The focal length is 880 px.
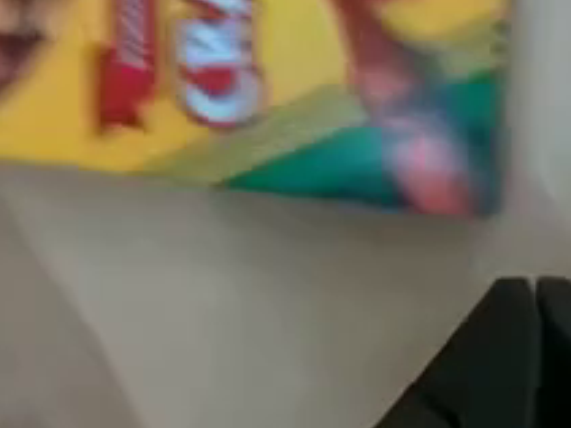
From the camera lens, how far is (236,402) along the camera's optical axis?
0.449 feet

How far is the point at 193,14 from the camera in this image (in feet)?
0.401

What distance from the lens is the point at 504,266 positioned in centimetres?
11.9

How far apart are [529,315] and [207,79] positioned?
0.183 ft

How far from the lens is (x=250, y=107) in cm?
12.0

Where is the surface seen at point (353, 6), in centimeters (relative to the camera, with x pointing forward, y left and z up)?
(11.3, -0.9, 2.7)

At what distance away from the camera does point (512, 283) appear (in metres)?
0.104

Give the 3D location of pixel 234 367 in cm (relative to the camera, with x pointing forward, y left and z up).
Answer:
(13.6, 0.7, -2.3)

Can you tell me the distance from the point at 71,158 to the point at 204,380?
38 mm

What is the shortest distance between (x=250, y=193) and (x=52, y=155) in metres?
0.028

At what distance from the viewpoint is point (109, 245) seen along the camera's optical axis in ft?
0.469

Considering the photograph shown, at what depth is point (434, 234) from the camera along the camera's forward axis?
12.2 cm

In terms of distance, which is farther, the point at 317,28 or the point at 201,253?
the point at 201,253

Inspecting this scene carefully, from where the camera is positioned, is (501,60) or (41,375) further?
(41,375)

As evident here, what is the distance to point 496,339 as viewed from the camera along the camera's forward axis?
0.085 metres

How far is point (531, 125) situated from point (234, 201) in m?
0.045

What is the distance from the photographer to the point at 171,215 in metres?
0.138

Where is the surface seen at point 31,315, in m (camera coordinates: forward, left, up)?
(0.150, 0.039, -0.016)

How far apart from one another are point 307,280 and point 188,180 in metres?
0.022
